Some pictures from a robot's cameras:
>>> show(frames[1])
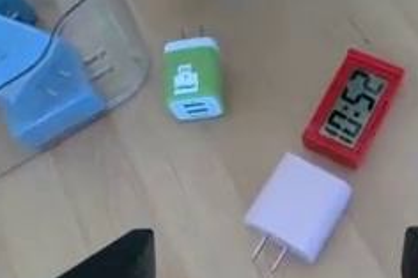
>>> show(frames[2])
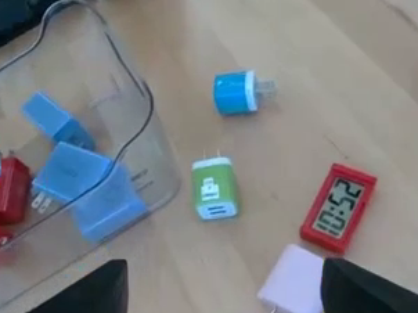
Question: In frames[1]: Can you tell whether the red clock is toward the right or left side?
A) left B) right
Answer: B

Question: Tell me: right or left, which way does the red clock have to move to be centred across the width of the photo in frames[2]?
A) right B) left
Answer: B

